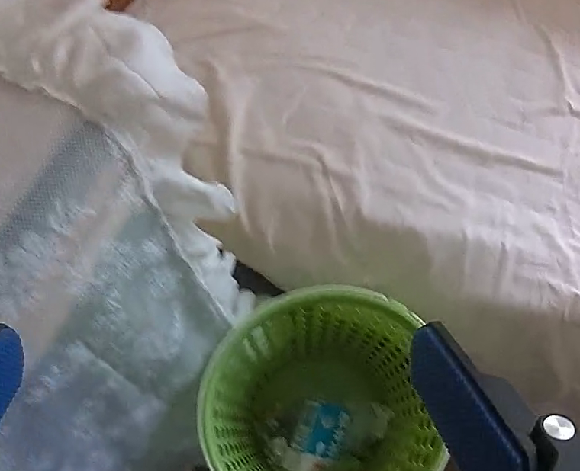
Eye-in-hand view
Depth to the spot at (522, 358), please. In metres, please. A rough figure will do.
approx. 0.54 metres
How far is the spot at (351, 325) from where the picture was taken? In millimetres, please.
approx. 577 millimetres
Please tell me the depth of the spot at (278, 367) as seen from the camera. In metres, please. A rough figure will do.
approx. 0.67 metres
